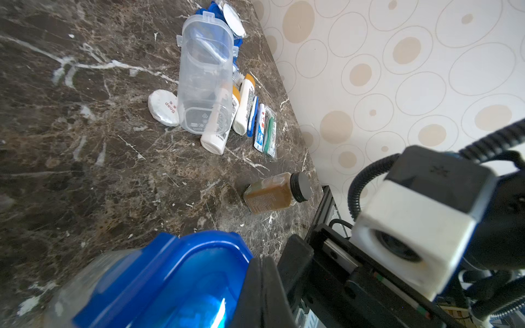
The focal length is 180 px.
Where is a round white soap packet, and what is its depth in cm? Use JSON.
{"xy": [161, 99], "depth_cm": 23.4}
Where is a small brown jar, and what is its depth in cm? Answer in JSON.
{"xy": [276, 193], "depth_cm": 28.2}
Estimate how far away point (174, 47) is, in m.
0.287
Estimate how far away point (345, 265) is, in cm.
13.6
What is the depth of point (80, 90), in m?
0.180
